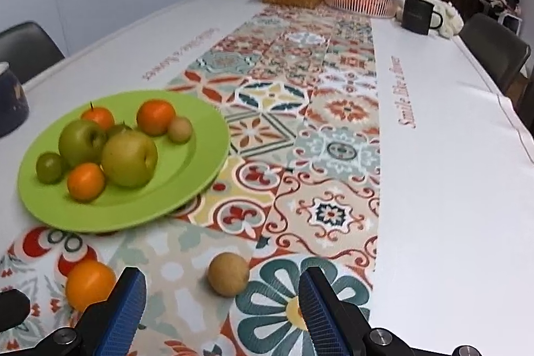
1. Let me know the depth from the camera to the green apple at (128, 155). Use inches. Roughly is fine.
10 in
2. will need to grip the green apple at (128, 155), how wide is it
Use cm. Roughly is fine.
5 cm
